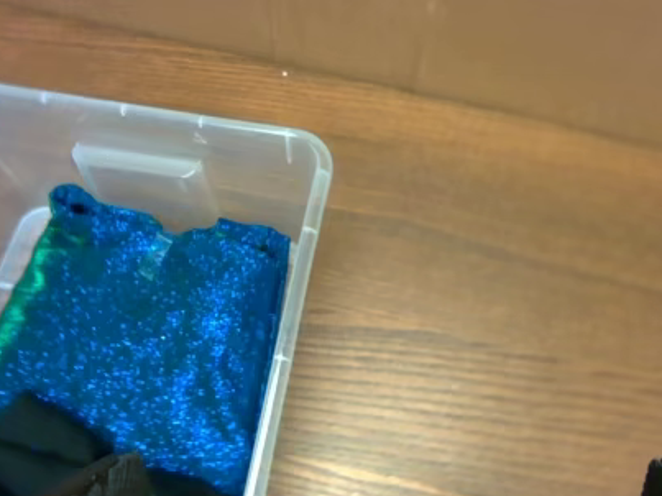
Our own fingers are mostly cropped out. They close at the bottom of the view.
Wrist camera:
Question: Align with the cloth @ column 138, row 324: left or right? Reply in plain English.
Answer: Relative to my fingers, the cloth @ column 138, row 324 is on my left.

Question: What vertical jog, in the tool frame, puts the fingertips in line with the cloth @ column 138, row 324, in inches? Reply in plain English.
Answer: The gripper's vertical error to the cloth @ column 138, row 324, expressed in its own frame, is 3.8 inches down.

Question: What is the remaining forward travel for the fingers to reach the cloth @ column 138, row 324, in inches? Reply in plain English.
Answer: The approach depth from the fingertips to the cloth @ column 138, row 324 is about 9.4 inches.

